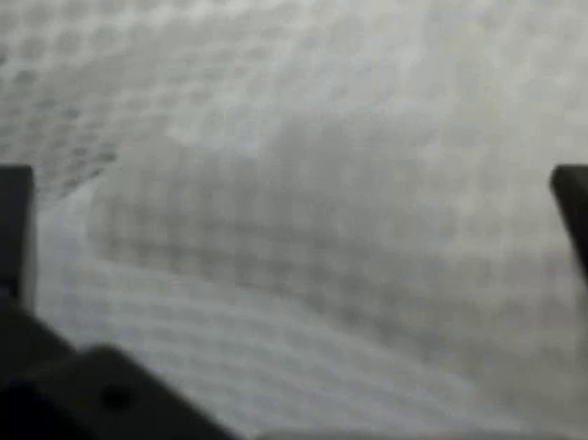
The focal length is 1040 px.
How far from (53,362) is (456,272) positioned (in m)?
0.079

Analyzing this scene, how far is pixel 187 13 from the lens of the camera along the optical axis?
17.2 cm

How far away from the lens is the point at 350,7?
0.561ft

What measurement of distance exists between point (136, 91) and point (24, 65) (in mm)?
20

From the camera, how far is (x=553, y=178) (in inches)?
6.72

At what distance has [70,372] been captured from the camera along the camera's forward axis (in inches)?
3.82

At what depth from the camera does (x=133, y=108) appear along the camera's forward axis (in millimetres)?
185

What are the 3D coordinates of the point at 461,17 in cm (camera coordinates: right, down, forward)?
(2.6, -3.2, 16.8)

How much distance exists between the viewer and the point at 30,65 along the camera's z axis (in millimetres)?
176

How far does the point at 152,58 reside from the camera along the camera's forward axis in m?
0.177

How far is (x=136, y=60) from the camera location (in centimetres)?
17.8

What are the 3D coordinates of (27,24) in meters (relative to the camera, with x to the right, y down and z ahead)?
(-0.045, -0.033, 0.170)

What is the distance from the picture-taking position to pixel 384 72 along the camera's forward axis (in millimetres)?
168

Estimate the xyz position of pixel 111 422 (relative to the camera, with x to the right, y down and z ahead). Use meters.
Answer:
(-0.016, 0.018, 0.091)
